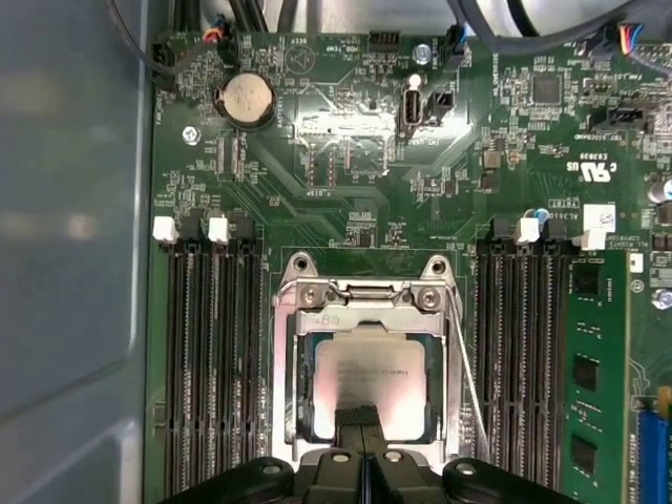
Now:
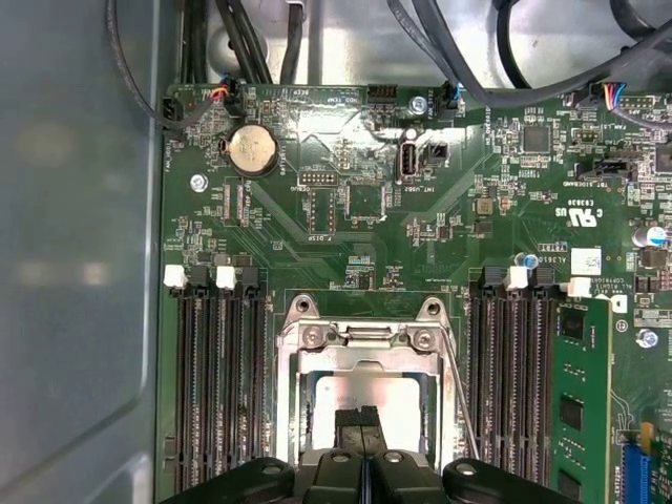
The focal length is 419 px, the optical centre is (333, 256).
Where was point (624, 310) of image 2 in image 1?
[639, 269]
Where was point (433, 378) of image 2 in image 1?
[438, 340]
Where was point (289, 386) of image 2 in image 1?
[286, 349]
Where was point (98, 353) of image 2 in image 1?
[80, 303]
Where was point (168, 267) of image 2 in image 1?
[157, 219]
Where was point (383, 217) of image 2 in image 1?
[385, 172]
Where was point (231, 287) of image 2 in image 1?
[224, 240]
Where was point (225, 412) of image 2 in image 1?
[218, 376]
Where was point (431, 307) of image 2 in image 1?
[436, 265]
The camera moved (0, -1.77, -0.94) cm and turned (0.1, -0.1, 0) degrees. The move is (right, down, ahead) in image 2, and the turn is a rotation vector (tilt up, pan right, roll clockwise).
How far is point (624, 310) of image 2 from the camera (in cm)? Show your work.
Same point in image 1: (639, 269)
Lens distortion: small
Without the rotation = (639, 269) rotated by (-0.1, 0.1, 0) degrees = (640, 270)
Parallax in y = 270 - 310 = -40 px
Pixels from centre = 270 - 256 = 14 px
Depth = (focal length · move down - pixels from centre · move ahead) / parallax = (419 · (-1.77) - 14 · (-0.94)) / (-40) = (-741.63 - (-13.16)) / (-40) = -728.47 / (-40) = 18.2 cm
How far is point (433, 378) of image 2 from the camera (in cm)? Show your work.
Same point in image 1: (438, 340)
Lens distortion: small
Without the rotation = (438, 340) rotated by (-0.1, 0.1, 0) degrees = (439, 341)
Parallax in y = 341 - 378 = -37 px
Pixels from centre = 341 - 256 = 85 px
Depth = (focal length · move down - pixels from centre · move ahead) / parallax = (419 · (-1.77) - 85 · (-0.94)) / (-37) = (-741.63 - (-79.9)) / (-37) = -661.73 / (-37) = 17.9 cm
